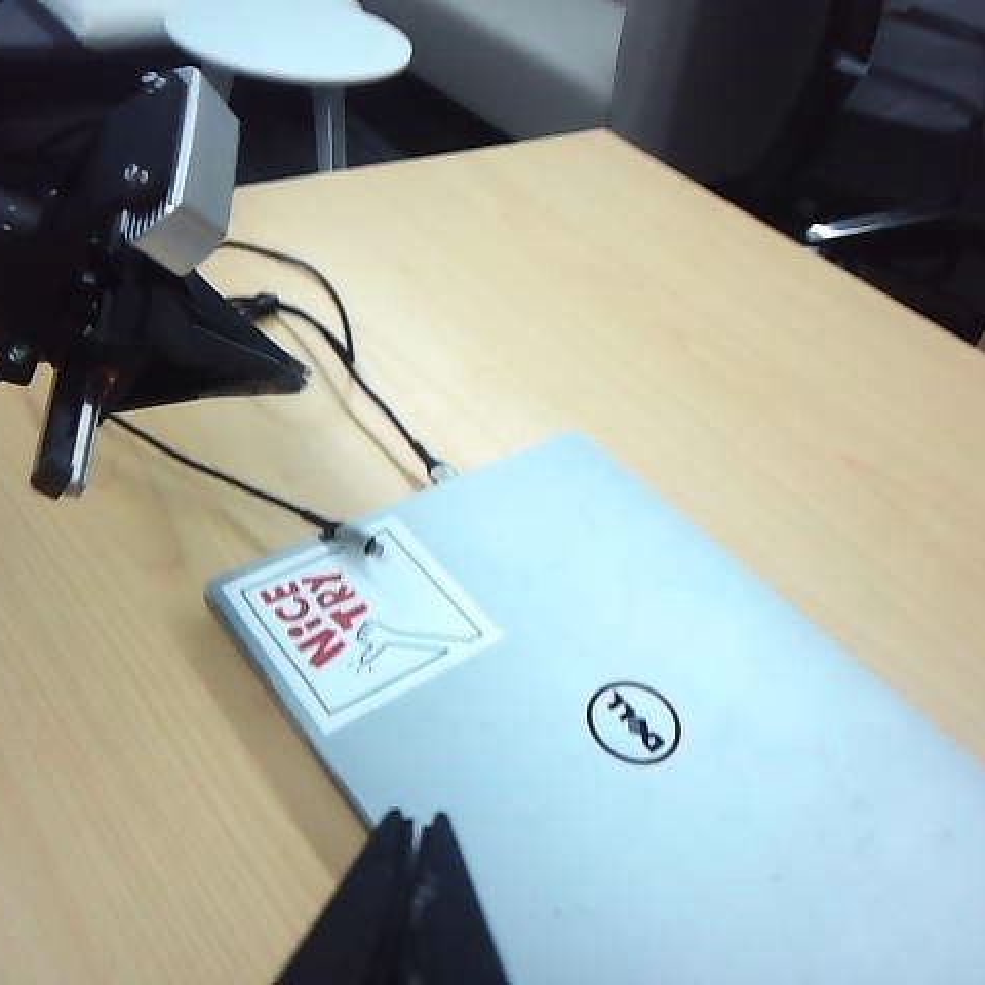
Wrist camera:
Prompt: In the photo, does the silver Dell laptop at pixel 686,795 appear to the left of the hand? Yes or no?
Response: no

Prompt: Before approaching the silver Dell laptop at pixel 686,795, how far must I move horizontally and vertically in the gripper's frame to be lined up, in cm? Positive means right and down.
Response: [7.5, 21.4]

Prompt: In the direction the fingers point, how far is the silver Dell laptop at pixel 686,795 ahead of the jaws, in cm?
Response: 19.1

